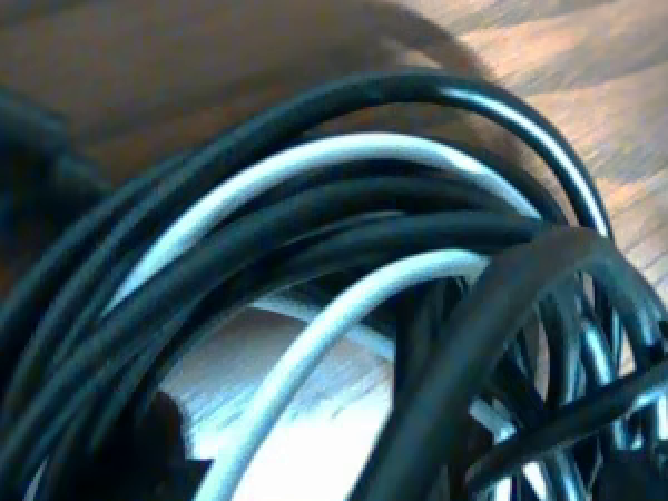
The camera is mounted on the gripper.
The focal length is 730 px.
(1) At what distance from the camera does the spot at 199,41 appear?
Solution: It's 3.6 in away.
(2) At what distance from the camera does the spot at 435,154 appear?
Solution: It's 3.7 in away.
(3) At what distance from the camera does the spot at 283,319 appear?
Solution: It's 4.0 in away.
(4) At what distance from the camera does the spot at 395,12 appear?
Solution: It's 4.0 in away.
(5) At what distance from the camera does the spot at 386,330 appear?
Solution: It's 3.9 in away.
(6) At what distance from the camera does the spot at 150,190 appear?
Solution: It's 3.3 in away.
